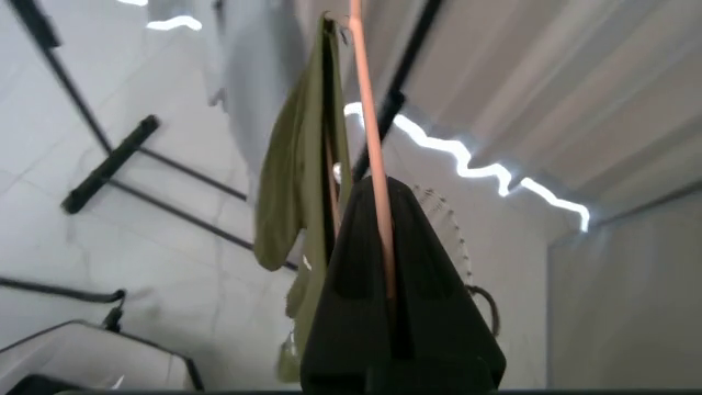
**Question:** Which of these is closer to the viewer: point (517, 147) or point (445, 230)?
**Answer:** That would be point (445, 230).

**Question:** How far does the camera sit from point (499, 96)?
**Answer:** 1.225 metres, roughly.

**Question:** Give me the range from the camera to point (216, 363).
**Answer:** Depth: 0.935 metres.

